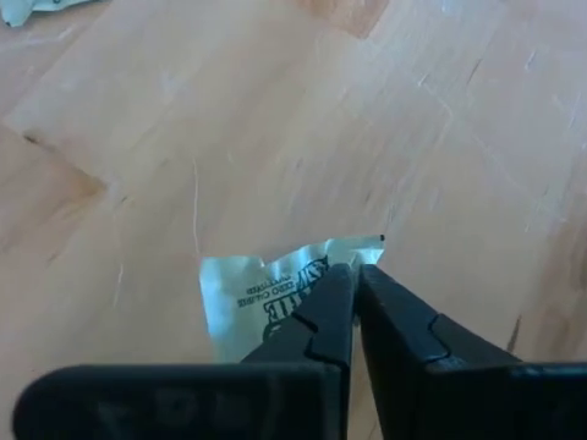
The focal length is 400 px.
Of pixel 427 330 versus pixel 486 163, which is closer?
pixel 427 330

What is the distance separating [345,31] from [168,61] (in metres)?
0.065

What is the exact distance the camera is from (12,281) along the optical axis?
119mm

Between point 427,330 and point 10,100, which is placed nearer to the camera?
point 427,330

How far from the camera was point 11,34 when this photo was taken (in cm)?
14.4

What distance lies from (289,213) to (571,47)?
13.1 centimetres

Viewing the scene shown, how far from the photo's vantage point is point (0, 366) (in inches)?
4.45

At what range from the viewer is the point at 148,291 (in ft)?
0.390

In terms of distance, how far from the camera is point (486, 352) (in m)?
0.061

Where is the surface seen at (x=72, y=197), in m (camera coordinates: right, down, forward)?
(-0.067, -0.007, 0.127)

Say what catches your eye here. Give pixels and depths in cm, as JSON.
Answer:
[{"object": "pale green-and-white Stevia sachet", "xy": [257, 303], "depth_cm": 11.5}]

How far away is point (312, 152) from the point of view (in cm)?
13.2

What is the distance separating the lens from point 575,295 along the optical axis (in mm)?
119

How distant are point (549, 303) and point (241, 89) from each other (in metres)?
0.123

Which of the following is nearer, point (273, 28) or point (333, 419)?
point (333, 419)

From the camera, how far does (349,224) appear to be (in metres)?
0.125

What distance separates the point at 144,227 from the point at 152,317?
27 millimetres

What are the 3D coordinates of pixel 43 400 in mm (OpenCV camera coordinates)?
(-22, 16, 37)
